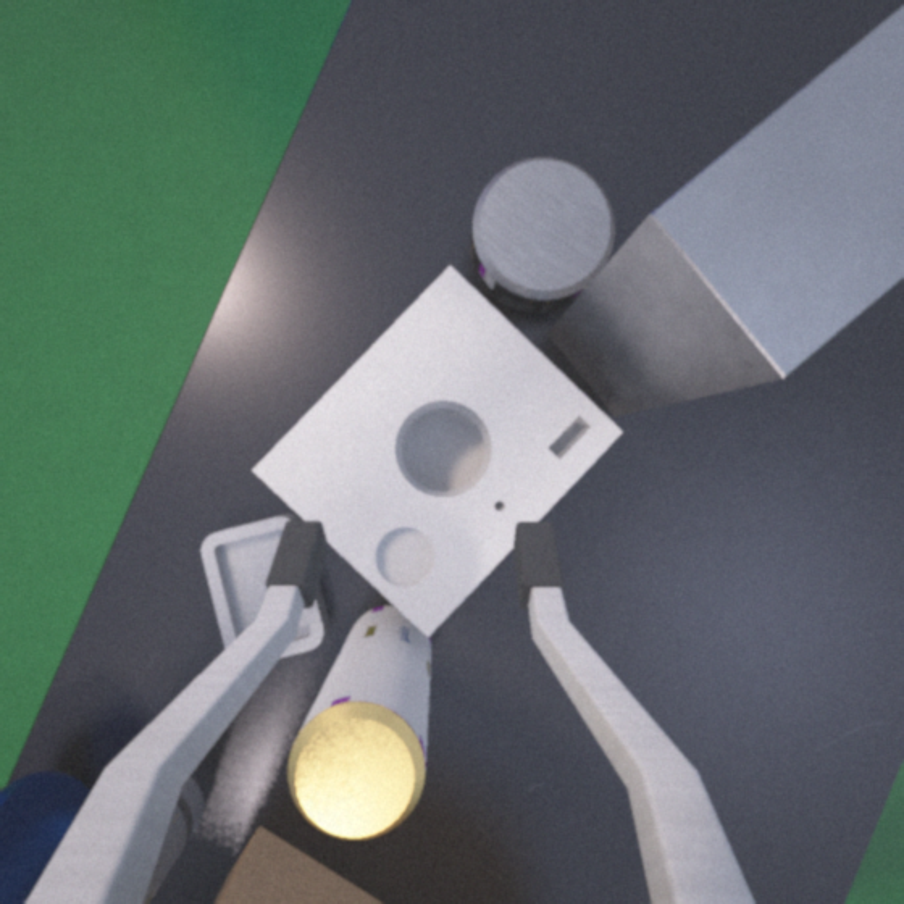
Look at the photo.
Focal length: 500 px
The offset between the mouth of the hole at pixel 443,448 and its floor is 4.6 cm.
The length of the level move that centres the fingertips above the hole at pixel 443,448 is 2.7 cm.
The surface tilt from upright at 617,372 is 0 degrees.
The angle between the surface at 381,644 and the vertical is 0 degrees.
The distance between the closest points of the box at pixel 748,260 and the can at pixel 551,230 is 0.5 cm.
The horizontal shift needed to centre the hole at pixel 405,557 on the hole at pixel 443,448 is 6.2 cm.
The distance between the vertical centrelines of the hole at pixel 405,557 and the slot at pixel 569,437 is 11.0 cm.
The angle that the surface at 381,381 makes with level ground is 0 degrees.
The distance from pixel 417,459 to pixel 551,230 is 15.8 cm.
